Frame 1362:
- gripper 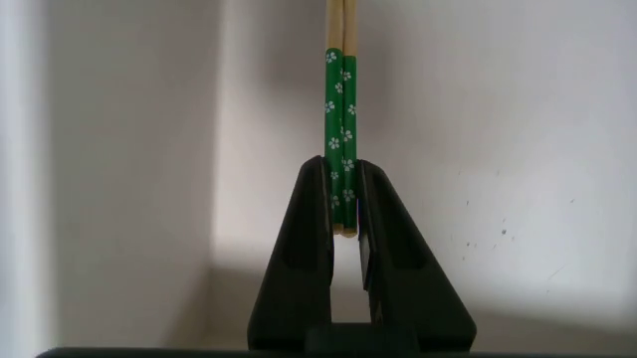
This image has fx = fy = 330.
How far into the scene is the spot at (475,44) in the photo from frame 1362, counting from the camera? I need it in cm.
20.7 centimetres.

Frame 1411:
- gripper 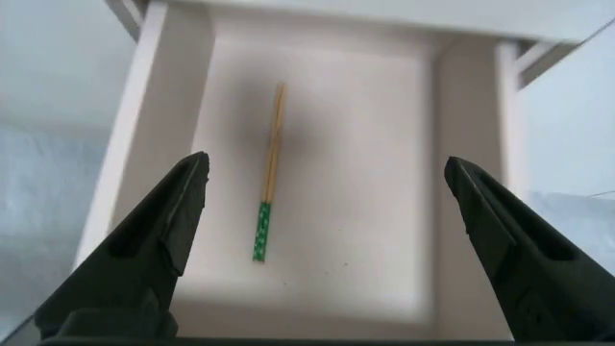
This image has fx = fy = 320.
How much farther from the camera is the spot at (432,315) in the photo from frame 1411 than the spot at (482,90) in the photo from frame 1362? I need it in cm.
15.0 centimetres.

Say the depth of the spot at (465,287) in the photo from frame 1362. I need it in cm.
23.2 centimetres.

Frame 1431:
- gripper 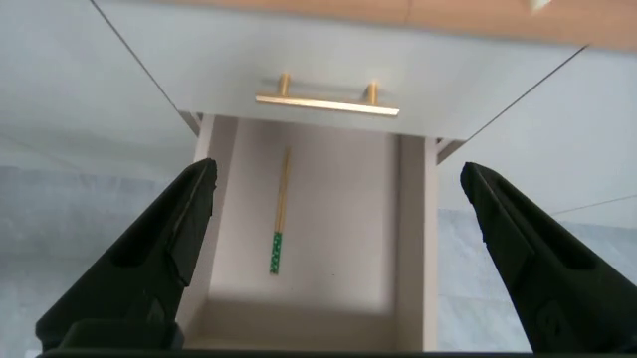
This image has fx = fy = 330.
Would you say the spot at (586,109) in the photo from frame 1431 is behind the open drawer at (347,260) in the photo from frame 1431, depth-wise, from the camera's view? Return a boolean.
False

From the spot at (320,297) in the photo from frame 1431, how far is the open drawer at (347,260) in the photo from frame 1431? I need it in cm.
7.7 centimetres.

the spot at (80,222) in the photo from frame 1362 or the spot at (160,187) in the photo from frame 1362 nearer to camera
The spot at (80,222) in the photo from frame 1362.

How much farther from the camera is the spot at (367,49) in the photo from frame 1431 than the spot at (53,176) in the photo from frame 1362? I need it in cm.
18.7 centimetres.

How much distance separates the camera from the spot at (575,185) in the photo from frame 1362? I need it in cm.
21.1 centimetres.

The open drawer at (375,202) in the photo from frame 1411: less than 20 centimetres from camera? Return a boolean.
False

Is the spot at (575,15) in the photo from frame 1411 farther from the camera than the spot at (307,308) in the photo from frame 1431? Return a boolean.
False

